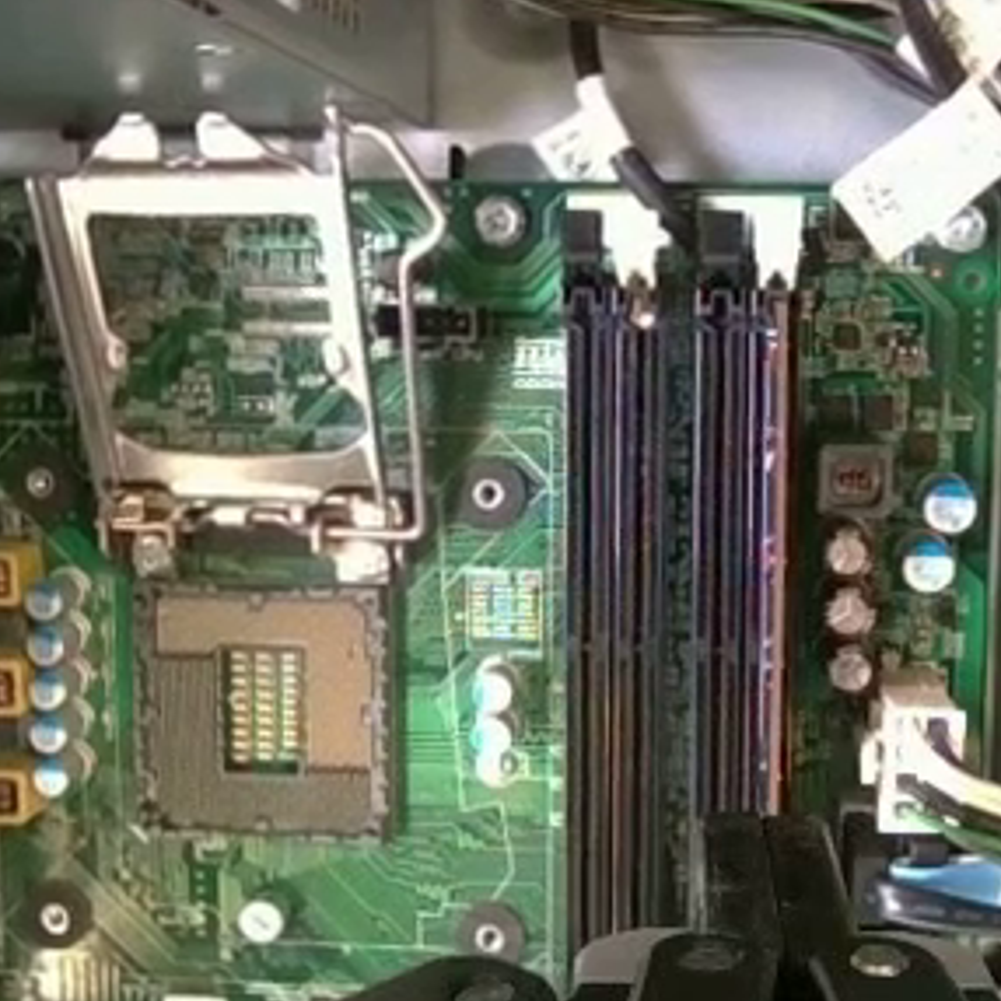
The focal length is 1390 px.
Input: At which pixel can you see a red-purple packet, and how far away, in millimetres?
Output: This image doesn't seem to have a red-purple packet in it.
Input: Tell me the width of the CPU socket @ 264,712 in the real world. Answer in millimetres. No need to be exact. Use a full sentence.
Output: The span of the CPU socket @ 264,712 from edge to edge is 41 millimetres.
